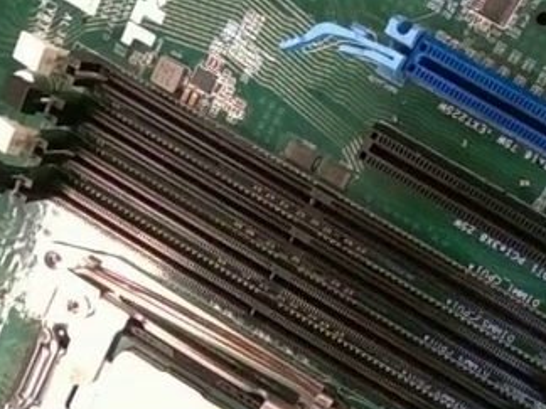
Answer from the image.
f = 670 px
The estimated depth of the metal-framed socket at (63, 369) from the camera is 7 inches.
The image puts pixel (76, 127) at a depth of 7 inches.
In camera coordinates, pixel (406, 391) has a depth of 6 inches.
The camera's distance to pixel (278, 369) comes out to 6 inches.
